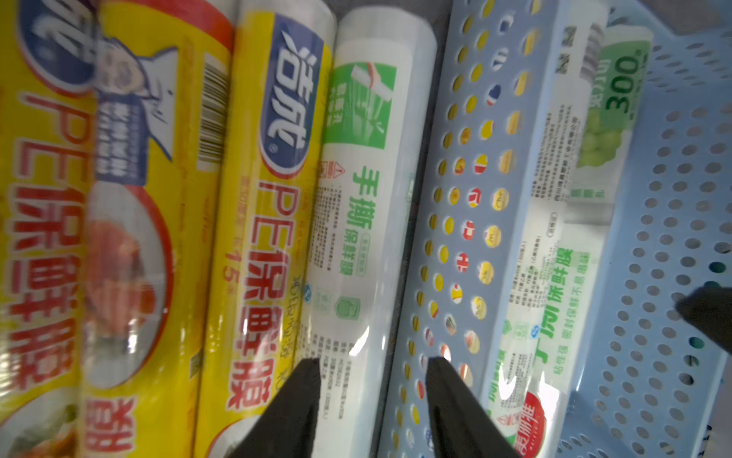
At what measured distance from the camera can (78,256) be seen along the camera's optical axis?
91mm

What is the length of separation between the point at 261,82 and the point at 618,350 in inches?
14.28

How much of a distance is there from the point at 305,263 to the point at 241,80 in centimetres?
7.4

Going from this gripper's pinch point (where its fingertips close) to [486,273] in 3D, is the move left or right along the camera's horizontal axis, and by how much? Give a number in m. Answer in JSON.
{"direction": "right", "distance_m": 0.051}

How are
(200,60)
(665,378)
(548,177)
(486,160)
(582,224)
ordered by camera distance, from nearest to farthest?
(200,60)
(486,160)
(548,177)
(582,224)
(665,378)

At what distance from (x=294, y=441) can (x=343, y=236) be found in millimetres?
67

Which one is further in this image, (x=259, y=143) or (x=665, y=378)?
(x=665, y=378)

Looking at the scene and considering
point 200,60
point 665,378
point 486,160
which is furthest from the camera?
point 665,378

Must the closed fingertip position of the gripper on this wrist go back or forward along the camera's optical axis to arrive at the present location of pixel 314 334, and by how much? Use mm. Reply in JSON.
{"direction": "forward", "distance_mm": 24}

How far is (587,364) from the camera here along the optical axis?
0.887ft

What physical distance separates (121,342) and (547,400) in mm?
244

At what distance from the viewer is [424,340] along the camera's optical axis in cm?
14.5

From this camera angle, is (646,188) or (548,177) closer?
(548,177)

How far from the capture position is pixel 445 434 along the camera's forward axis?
2.57 inches

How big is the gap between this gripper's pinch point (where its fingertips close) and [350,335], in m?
0.025

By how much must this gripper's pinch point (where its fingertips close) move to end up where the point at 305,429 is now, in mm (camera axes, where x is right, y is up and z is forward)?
(-20, -9, -15)

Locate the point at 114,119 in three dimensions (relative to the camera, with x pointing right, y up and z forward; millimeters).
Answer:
(-81, 32, 82)

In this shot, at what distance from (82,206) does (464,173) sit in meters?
0.155

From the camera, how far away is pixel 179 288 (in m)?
0.097

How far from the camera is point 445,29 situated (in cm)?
16.1

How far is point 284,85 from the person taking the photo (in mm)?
97

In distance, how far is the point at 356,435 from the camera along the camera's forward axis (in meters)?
0.130

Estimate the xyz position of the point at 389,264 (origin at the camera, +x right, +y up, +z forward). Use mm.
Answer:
(10, -17, 120)

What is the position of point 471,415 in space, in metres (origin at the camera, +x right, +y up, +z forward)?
(0.026, -0.044, 0.064)

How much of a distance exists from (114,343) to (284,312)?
0.189 feet

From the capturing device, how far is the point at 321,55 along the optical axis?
10.5cm

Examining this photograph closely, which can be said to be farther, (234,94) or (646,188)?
(646,188)
